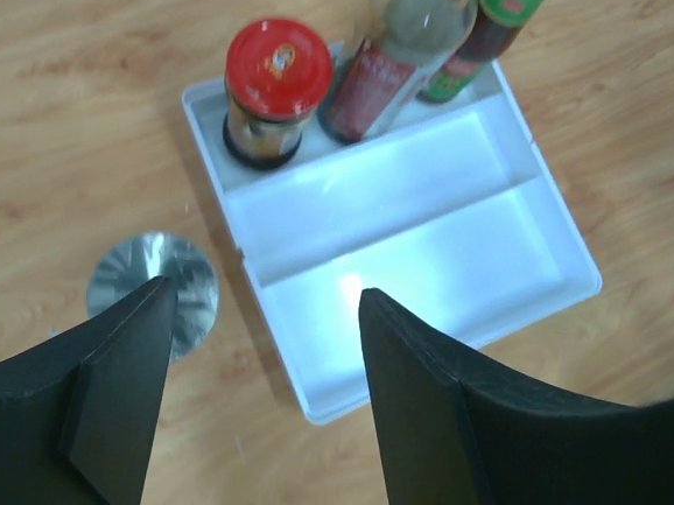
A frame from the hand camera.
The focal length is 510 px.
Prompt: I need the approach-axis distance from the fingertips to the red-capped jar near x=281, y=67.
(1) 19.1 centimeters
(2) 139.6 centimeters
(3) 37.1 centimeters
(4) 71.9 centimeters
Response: 1

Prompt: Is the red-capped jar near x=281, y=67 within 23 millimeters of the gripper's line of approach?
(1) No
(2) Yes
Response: 1

